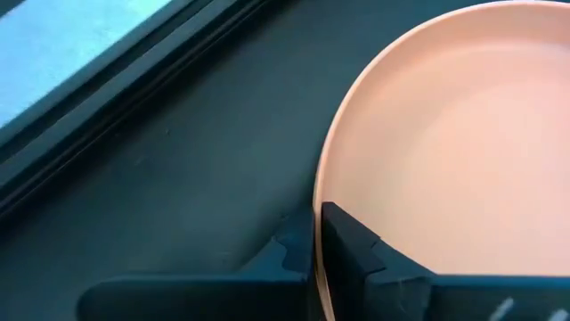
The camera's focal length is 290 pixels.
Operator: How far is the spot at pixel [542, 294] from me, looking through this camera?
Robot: 1.4 inches
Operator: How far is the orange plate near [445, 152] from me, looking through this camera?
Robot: 4.7 inches
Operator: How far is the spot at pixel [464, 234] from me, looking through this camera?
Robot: 4.4 inches
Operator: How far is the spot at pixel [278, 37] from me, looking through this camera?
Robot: 5.3 inches
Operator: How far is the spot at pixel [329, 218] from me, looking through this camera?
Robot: 3.5 inches
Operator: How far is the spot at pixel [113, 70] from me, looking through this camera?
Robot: 4.7 inches
